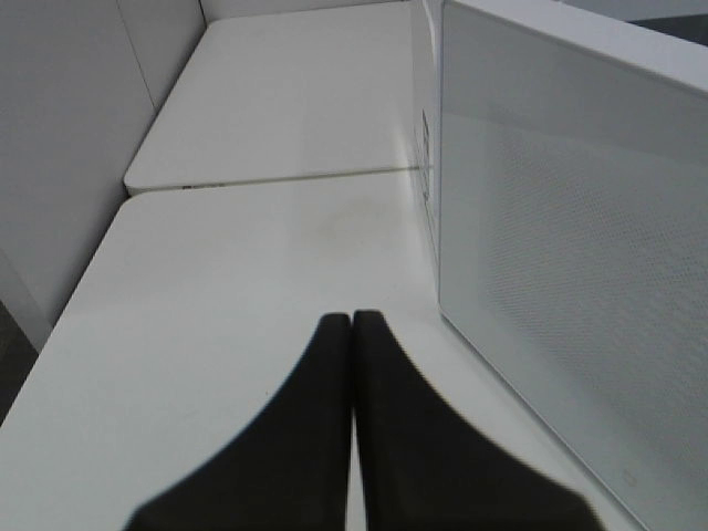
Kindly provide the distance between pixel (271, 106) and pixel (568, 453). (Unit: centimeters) 61.9 cm.
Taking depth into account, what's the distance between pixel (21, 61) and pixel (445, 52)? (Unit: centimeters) 40.1 cm.
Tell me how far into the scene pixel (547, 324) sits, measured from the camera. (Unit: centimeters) 32.6 cm.
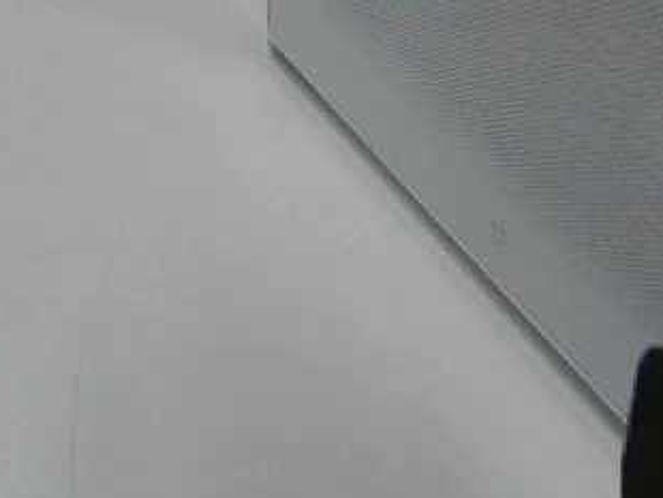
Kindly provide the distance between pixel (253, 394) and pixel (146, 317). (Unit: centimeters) 5.8 cm.
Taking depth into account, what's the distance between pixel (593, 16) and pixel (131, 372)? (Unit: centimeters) 21.6 cm.
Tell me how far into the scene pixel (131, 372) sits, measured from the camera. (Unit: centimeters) 41.7 cm.
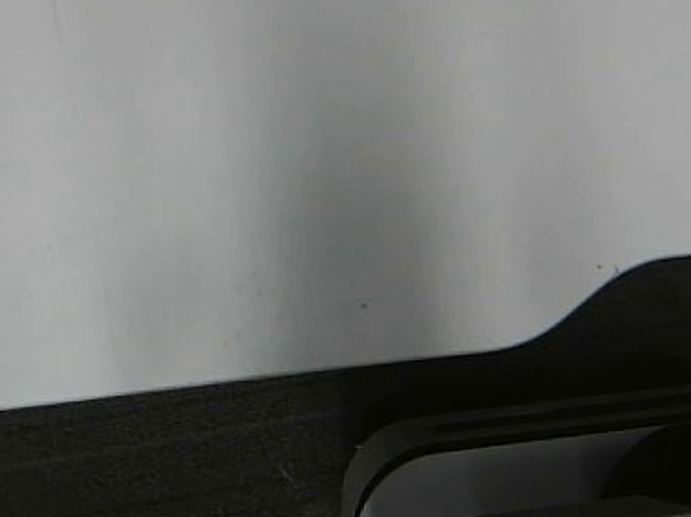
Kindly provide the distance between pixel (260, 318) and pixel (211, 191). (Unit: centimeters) 4.3 cm.
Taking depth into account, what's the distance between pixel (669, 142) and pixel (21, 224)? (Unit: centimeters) 21.0 cm.
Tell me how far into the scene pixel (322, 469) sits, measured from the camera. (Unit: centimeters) 98.9 cm.
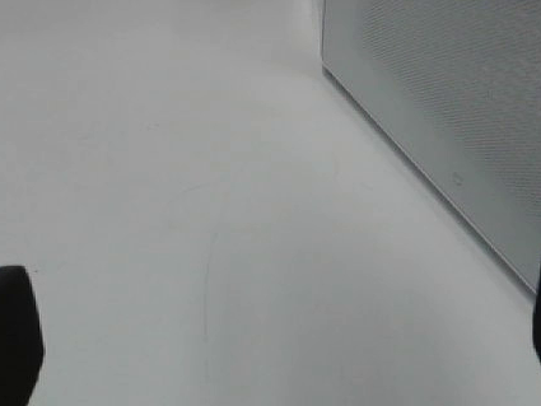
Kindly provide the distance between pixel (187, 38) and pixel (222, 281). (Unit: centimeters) 26.2 cm.
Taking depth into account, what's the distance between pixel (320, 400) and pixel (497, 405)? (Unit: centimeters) 9.9 cm.
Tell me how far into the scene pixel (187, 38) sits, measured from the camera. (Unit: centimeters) 57.5 cm.
